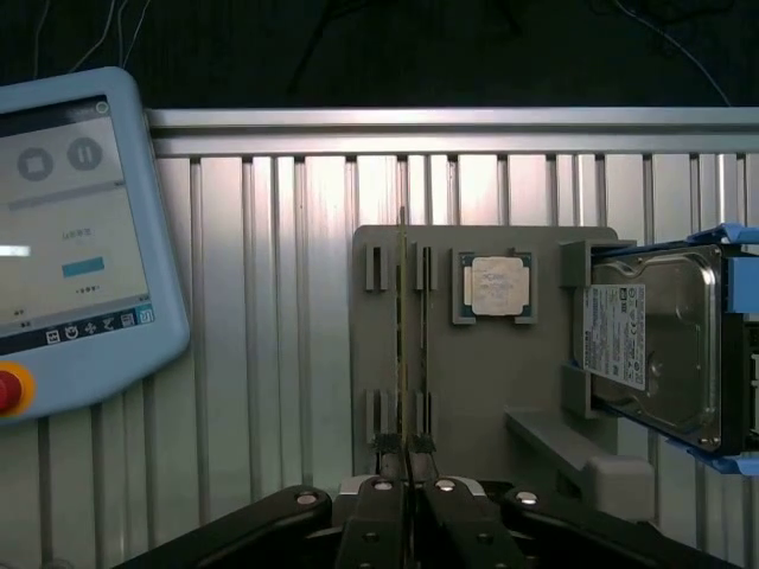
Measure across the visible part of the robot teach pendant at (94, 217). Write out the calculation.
True size ≈ 23.2 cm
Edges: (94, 70), (94, 403)
Size in the image = 403 - 70 = 333 px
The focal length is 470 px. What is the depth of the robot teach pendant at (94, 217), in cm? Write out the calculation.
Distance from the camera = focal length · true size / size in the image = 470 · 23.2 / 333 = 32.7 cm
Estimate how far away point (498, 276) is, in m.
0.346
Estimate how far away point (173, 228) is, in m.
0.355
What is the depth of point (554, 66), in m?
1.232
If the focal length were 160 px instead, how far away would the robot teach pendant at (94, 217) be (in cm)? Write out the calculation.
Distance from the camera = focal length · true size / size in the image = 160 · 23.2 / 333 = 11.1 cm
